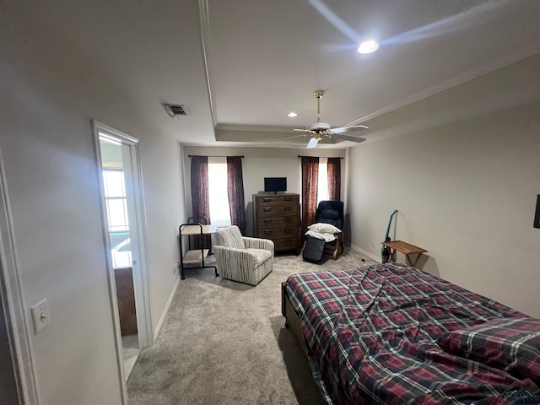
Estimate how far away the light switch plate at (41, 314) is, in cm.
88.5
